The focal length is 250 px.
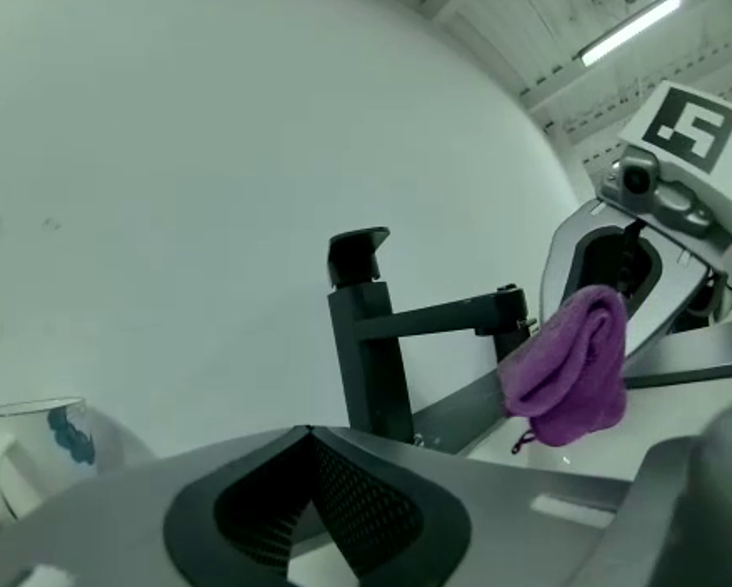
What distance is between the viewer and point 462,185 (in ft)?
1.69

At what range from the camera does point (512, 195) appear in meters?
0.68

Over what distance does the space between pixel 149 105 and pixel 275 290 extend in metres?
0.27

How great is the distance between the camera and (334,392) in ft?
0.80

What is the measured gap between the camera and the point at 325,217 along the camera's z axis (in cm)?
28.8

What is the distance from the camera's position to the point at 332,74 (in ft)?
1.24

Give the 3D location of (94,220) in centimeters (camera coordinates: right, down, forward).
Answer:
(-23.3, -7.0, 13.8)

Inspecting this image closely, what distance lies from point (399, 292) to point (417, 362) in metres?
0.09

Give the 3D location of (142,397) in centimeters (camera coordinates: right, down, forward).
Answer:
(-17.2, 8.3, 13.9)

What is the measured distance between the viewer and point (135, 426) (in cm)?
13.0

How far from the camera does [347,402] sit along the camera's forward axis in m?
0.20

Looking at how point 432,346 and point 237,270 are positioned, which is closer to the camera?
point 237,270

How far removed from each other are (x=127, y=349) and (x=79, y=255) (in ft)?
0.31

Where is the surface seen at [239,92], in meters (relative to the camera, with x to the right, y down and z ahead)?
(-0.155, -0.277, 0.260)

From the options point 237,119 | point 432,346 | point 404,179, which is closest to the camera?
point 237,119

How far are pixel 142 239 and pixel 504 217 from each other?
70.7cm

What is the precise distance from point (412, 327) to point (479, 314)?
0.04 metres

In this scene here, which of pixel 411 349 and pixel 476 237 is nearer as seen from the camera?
pixel 411 349

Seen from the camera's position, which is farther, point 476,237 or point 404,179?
point 476,237

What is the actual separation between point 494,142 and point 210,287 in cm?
86.5

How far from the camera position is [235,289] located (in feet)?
0.68

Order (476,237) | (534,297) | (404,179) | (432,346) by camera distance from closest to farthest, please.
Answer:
1. (432,346)
2. (404,179)
3. (476,237)
4. (534,297)

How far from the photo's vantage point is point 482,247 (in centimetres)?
49.5
